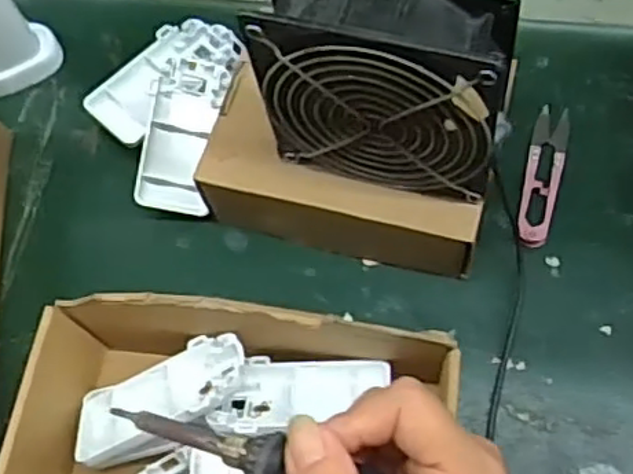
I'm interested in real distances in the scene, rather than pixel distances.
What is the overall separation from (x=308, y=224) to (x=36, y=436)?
18.3 cm

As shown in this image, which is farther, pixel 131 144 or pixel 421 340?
pixel 131 144

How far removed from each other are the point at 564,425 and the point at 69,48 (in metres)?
0.41

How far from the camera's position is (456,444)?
0.26 meters

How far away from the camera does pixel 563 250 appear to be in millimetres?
463

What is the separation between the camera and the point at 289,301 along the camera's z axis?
0.47m

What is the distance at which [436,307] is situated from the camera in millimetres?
452

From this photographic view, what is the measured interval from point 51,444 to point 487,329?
0.24 metres

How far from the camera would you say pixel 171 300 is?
0.40 m

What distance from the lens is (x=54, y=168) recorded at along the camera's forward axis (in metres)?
0.52

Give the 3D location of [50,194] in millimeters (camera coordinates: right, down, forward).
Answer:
(-167, -26, 511)

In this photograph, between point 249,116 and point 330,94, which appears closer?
point 330,94

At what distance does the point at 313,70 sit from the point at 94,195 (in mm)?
208

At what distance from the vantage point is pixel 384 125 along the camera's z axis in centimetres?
38.0

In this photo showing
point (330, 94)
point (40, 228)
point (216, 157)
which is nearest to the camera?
point (330, 94)

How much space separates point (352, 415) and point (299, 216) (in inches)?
7.94

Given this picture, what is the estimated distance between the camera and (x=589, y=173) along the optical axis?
1.579 ft

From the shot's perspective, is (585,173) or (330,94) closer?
(330,94)

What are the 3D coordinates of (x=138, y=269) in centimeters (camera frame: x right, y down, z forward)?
(-11.0, 2.1, 49.4)

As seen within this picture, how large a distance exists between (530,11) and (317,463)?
1.272ft

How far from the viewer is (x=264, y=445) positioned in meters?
0.28

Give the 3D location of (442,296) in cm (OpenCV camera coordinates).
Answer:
(7.6, 3.6, 45.5)

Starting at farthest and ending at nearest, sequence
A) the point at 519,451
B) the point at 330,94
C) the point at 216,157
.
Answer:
the point at 216,157 > the point at 519,451 > the point at 330,94
